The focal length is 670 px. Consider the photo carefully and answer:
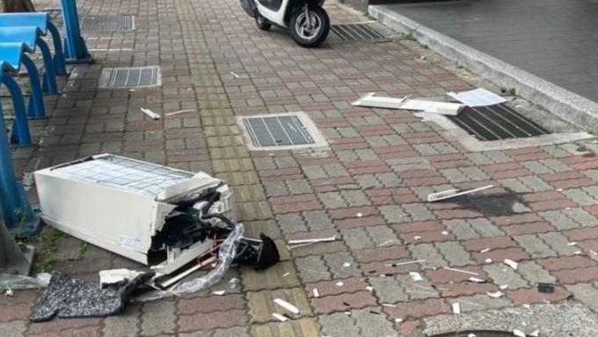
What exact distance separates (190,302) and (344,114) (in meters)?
2.93

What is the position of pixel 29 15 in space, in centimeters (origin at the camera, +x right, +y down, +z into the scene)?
(-260, -147, 641)

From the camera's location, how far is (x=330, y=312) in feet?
10.3

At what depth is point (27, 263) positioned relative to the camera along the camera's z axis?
3461 millimetres

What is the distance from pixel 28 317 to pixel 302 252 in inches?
54.6

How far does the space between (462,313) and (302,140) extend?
7.92 ft

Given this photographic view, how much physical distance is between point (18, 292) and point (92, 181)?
676 mm

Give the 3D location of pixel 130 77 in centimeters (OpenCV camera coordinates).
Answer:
(-178, -96, 704)

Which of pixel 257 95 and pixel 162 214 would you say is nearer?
pixel 162 214

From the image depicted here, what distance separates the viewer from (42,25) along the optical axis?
6306 mm

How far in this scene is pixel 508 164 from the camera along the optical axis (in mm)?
4718

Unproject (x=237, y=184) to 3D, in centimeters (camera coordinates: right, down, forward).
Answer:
(-41, 10, 447)

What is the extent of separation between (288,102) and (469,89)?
5.85ft

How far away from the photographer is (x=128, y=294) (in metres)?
3.22

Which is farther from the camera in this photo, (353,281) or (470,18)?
(470,18)

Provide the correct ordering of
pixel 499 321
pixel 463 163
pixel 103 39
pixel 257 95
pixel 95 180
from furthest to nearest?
pixel 103 39
pixel 257 95
pixel 463 163
pixel 95 180
pixel 499 321

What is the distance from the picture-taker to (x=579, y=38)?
25.0ft

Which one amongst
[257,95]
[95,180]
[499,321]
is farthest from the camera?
[257,95]

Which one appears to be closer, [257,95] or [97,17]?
[257,95]

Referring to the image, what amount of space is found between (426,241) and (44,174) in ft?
7.21

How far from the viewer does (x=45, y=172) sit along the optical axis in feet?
12.6

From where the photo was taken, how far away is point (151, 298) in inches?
129

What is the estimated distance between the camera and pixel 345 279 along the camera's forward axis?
133 inches
